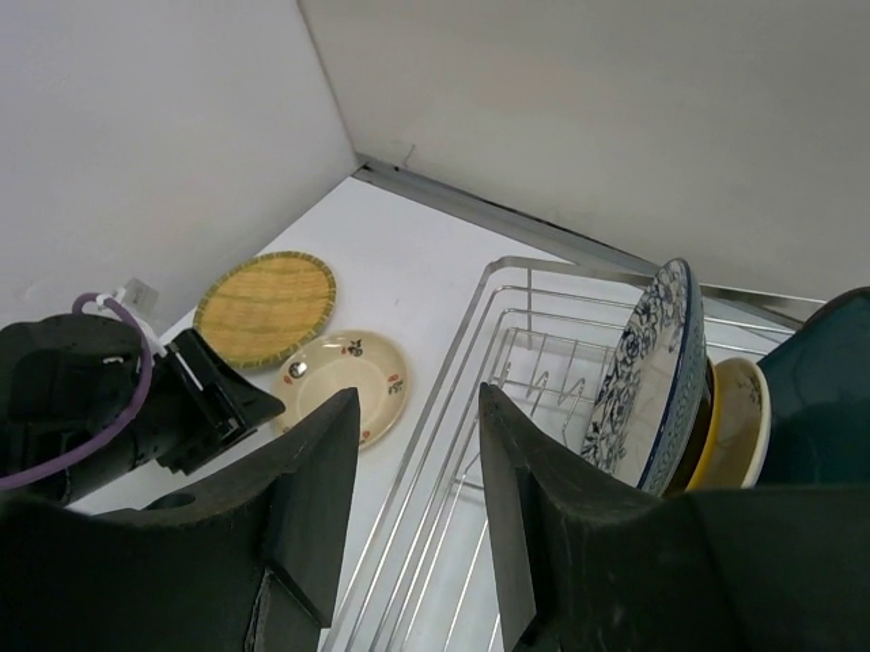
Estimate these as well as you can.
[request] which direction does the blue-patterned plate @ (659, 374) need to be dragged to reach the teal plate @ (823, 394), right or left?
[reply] Right.
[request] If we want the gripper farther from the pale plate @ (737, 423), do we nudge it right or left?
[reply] Left.
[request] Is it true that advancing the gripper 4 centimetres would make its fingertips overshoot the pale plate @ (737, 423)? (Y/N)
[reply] N.
